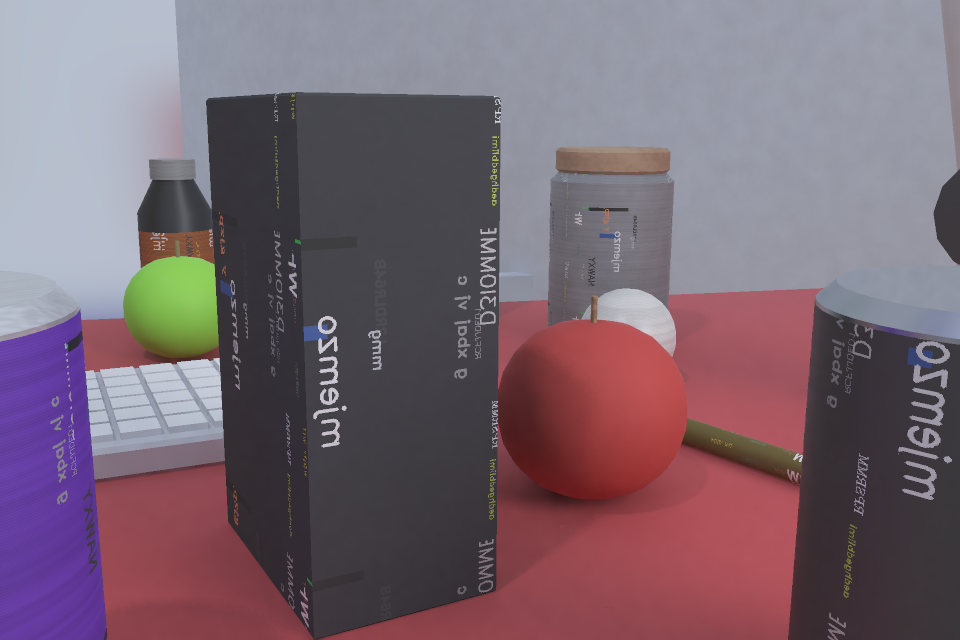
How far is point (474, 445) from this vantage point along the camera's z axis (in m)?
0.282

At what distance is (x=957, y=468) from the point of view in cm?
17.4

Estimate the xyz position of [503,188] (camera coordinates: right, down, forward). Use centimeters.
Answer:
(8.9, -49.8, 361.0)

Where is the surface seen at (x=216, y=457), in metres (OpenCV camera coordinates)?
(-0.111, 0.058, 0.401)

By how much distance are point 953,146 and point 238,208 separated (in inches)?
103.00

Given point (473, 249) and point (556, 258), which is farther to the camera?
point (556, 258)

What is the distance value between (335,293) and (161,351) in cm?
34.9

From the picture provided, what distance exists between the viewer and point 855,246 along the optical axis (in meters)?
2.727

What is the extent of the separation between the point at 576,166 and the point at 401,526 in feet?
1.138

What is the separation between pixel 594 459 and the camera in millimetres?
339

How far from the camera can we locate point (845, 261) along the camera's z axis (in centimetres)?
275.3

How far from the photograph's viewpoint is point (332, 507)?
0.263m

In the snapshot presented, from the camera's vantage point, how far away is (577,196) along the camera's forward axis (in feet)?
1.886

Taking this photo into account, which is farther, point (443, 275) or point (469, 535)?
point (469, 535)

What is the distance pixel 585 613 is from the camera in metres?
0.284

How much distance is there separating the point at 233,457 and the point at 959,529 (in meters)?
0.232

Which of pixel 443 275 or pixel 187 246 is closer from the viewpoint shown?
pixel 443 275
